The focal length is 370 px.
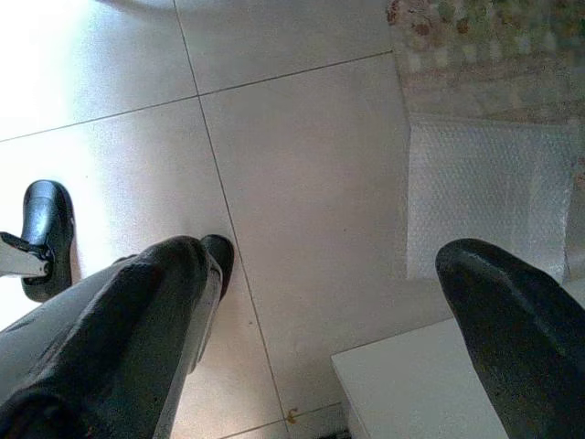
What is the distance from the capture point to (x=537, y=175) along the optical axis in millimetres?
688

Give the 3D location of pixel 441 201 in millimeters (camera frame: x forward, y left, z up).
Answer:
(670, -272, 29)

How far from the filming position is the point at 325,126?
646 millimetres

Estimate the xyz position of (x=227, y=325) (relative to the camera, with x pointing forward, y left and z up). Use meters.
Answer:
(0.658, 0.116, -0.191)

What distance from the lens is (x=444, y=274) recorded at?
0.100 meters

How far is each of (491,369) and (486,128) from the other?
0.696 m

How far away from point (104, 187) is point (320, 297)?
0.418m

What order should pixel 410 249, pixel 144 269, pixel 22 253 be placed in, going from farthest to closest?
pixel 410 249, pixel 22 253, pixel 144 269

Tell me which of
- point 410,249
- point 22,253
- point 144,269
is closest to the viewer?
point 144,269

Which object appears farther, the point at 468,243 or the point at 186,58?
the point at 186,58

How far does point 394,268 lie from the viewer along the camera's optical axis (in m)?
0.677

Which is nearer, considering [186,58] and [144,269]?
[144,269]

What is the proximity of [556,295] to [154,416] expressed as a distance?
0.080 meters

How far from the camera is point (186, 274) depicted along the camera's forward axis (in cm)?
8.8

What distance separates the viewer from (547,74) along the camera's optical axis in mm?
680

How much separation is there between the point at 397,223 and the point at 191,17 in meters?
0.499

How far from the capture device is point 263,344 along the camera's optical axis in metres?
0.668

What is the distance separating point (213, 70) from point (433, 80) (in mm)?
388

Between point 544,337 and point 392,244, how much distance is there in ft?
2.049

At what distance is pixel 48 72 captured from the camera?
60.1 centimetres

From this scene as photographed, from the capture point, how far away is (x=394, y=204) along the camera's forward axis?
0.666 m

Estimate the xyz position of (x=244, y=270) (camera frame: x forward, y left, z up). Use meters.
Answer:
(0.652, 0.084, -0.092)
